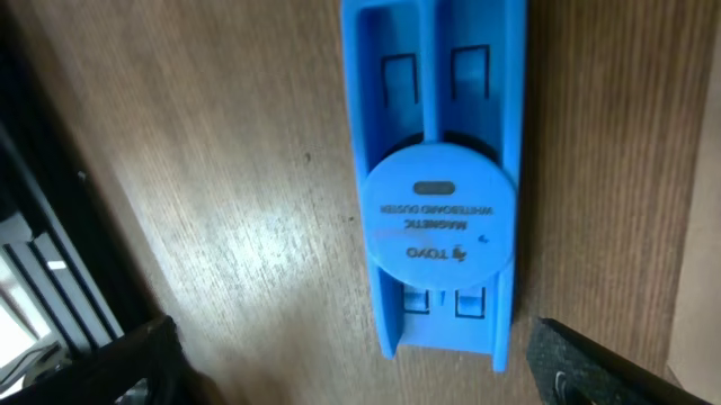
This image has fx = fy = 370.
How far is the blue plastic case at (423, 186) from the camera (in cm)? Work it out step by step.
Actual span ≈ 5.0 cm
Edges: (358, 186), (517, 186)
Span in the image = 517 − 358 = 159 px
Depth = focal length × actual span / span in the image = 370 × 5.0 / 159 = 11.6 cm
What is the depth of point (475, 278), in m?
0.13
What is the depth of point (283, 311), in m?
0.19
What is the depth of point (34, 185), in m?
0.18
